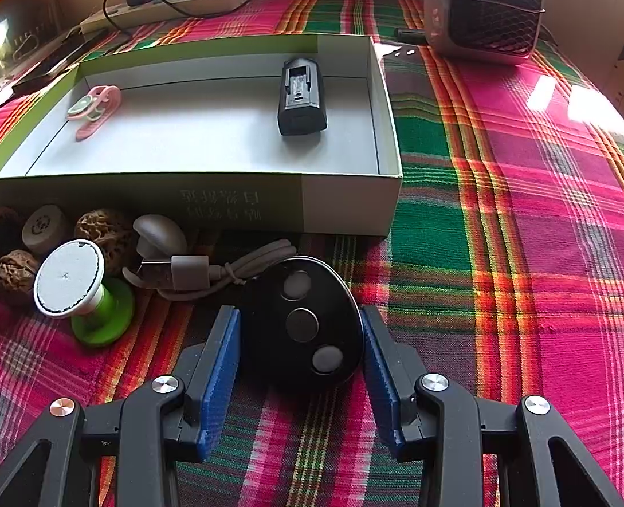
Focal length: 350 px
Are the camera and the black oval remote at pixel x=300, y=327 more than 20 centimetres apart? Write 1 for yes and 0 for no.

0

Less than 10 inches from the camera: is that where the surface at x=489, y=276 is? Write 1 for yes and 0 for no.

1

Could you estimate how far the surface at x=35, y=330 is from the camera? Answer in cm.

It's roughly 12 centimetres from the lens.

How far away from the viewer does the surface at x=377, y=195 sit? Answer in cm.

Approximately 13 centimetres.

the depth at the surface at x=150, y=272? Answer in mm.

That's 125 millimetres.

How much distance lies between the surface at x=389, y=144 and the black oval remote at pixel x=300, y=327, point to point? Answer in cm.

Best guess: 9 centimetres.

